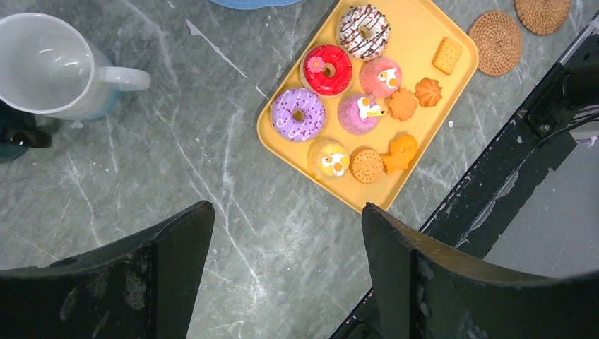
Seen from the camera, the offset of the dark green mug at (21, 137) from the yellow tray at (421, 24) is 44.0cm left, 18.2cm down and 15.6cm back.
Looking at the image, the white mug at (63, 82) is positioned relative to the dark green mug at (21, 137) in this vertical direction: up.
To reach the white mug at (63, 82), the yellow tray at (421, 24) would have to move horizontally in the image, toward the left.
